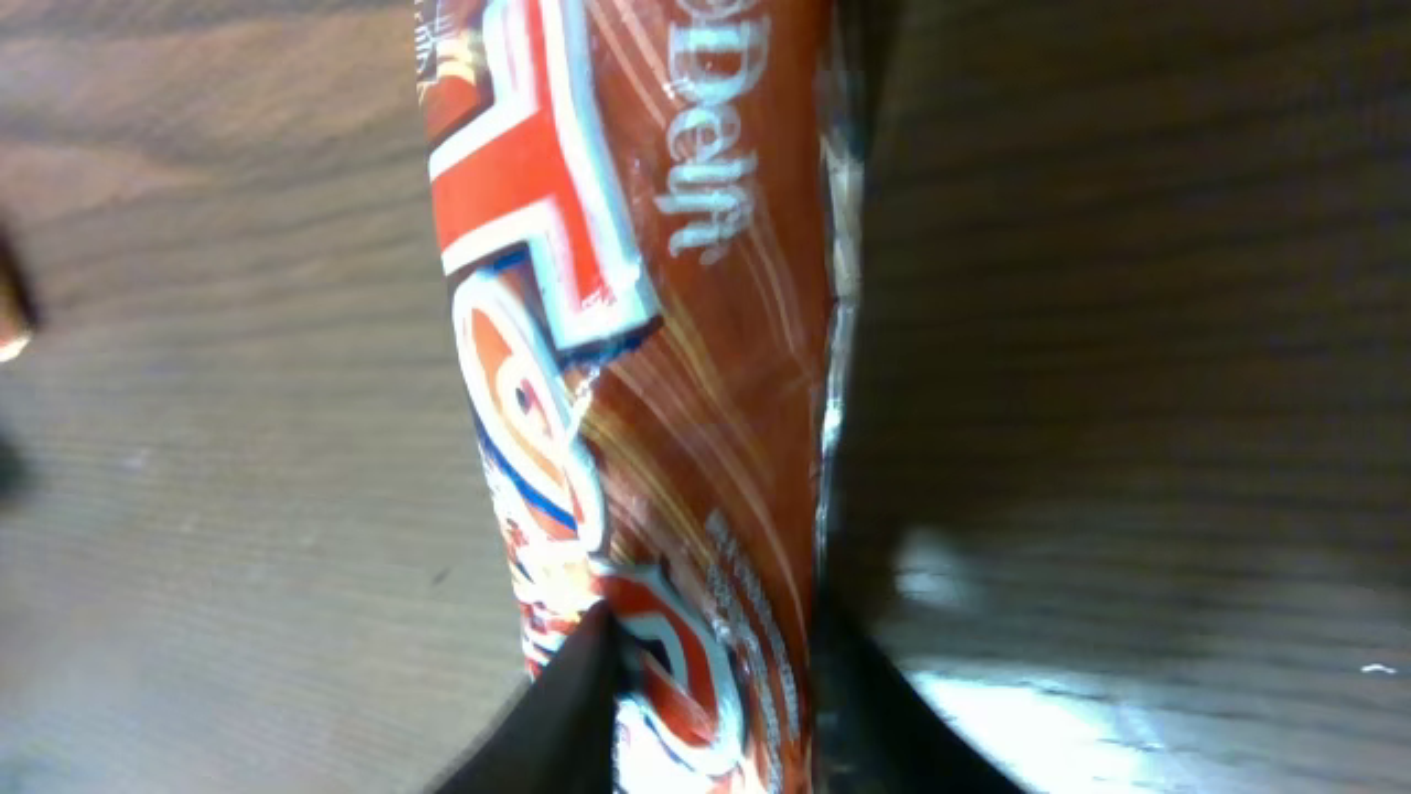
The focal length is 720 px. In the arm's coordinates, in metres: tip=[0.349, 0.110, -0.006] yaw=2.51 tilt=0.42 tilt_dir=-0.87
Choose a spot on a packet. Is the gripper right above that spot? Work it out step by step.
Packet: at (625, 111)
Spot straight below the gripper: (697, 656)
Error right in the image ~ -0.003 m
Error up in the image ~ 0.066 m
Image right, in the arm's axes = (cos(yaw), sin(yaw)) = (cos(2.51), sin(2.51)) = (-0.807, 0.590)
Image up, in the arm's axes = (-sin(yaw), cos(yaw)) = (-0.590, -0.807)
Move = error right * image right + error up * image up = -0.003 * (-0.807, 0.590) + 0.066 * (-0.590, -0.807) = (-0.037, -0.055) m
Goal = tip + move = (0.349, 0.110) + (-0.037, -0.055) = (0.312, 0.055) m
Length of the move = sqrt((-0.037)**2 + (-0.055)**2) = 0.066 m
Lined up (within 0.02 m)? 0.066 >= 0.02, so no
